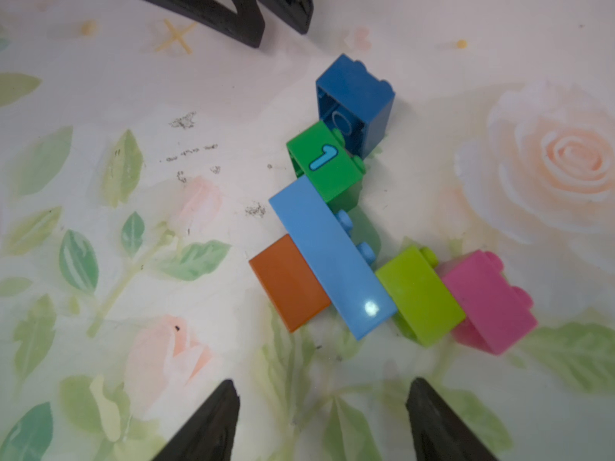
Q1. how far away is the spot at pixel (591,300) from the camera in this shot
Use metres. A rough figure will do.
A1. 0.11

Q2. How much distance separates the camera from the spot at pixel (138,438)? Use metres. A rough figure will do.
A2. 0.12

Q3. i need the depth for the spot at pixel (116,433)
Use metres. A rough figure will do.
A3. 0.13

